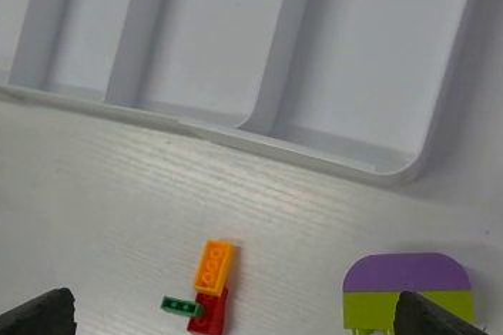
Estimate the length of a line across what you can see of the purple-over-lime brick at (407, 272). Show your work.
Real size ≈ 5.8 cm
Edges: (346, 274), (464, 271)
Size in the image = √((464 - 346)² + (274 - 271)²) = 118 px
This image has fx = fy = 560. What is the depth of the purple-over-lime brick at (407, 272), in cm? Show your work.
Distance = focal length × real size / size in the image = 560 × 5.8 / 118 = 27.5 cm
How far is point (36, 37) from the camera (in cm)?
39.1
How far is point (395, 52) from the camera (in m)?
0.323
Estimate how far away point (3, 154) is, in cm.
41.9
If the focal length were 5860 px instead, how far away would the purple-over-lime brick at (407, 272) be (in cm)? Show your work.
Distance = focal length × real size / size in the image = 5860 × 5.8 / 118 = 288.0 cm
